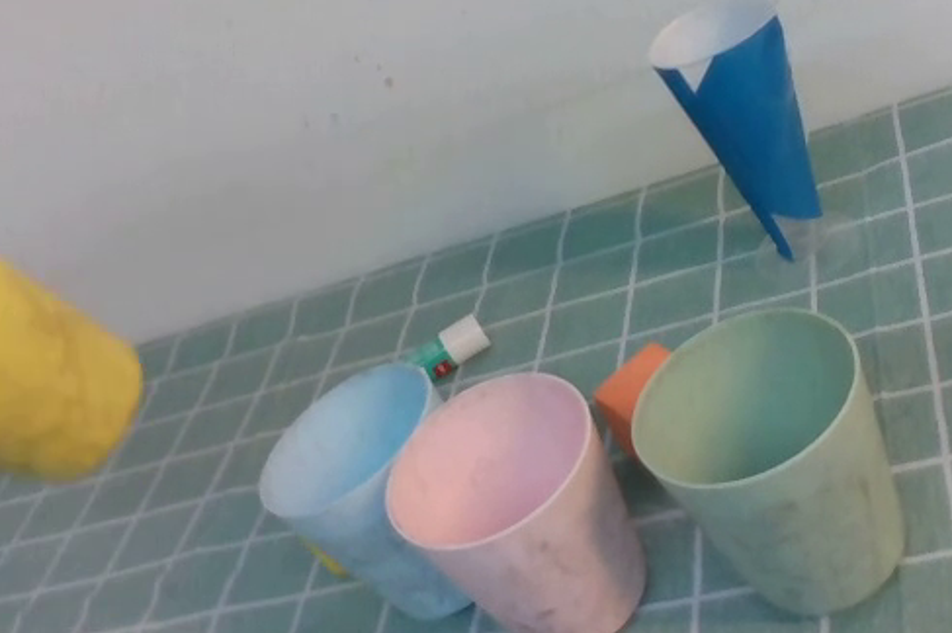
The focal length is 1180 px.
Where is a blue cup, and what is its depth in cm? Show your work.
Pixel: (323, 477)
Endpoints: (341, 383), (369, 585)
Apparent size = √((369 - 341)² + (585 - 383)²) = 204 px
Actual size ≈ 8.5 cm
Depth = focal length × actual size / apparent size = 1180 × 8.5 / 204 = 49.2 cm
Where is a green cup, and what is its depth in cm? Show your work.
Pixel: (757, 428)
Endpoints: (723, 323), (810, 613)
Apparent size = √((810 - 723)² + (613 - 323)²) = 303 px
Actual size ≈ 9.9 cm
Depth = focal length × actual size / apparent size = 1180 × 9.9 / 303 = 38.6 cm
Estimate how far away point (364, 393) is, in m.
0.49
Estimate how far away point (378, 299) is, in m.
0.69
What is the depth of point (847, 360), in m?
0.37
